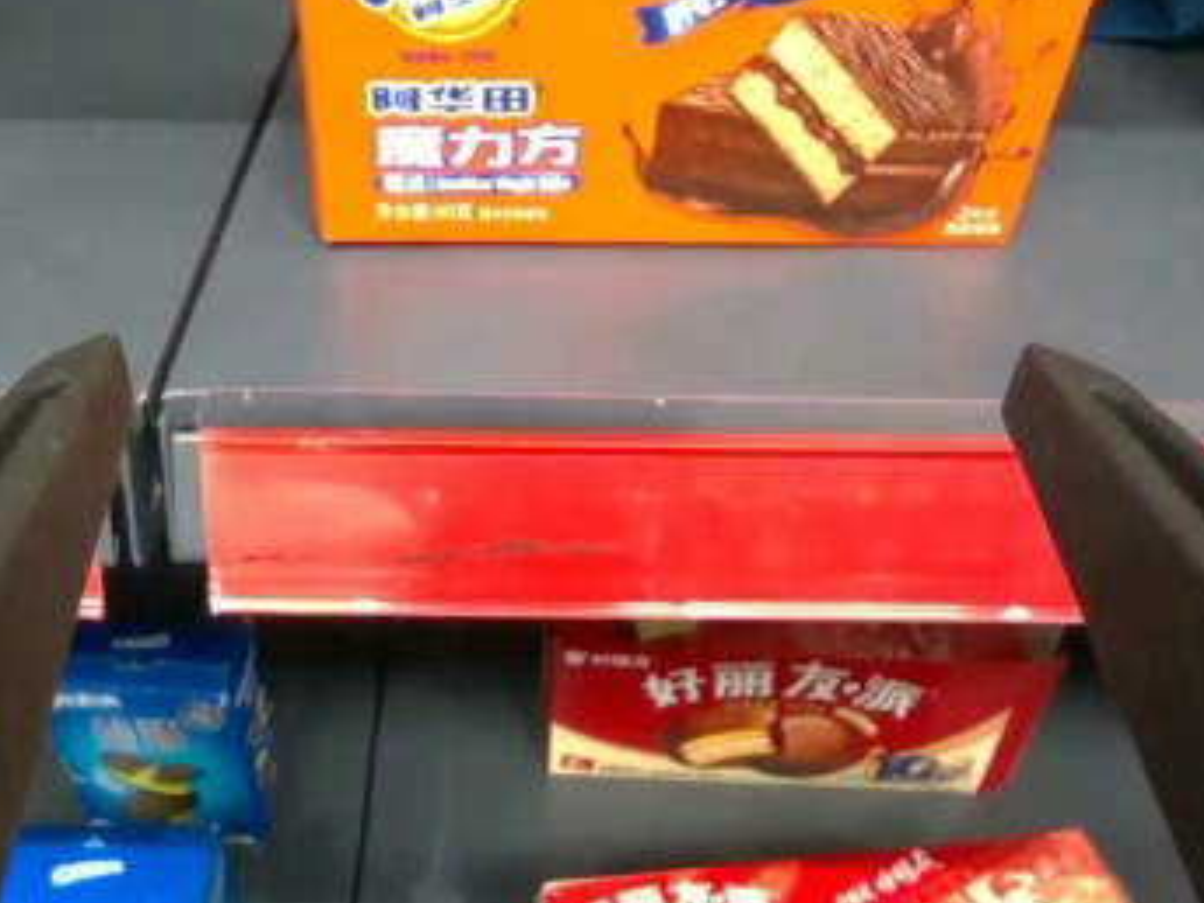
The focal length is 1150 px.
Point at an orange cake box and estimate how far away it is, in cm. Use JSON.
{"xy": [698, 5], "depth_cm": 24.3}
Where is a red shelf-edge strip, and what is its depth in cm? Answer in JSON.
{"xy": [365, 519], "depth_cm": 23.8}
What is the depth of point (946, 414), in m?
0.24
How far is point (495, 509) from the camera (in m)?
0.24
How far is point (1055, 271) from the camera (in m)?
0.28
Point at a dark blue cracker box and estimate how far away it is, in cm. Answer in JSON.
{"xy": [162, 729], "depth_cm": 53.0}
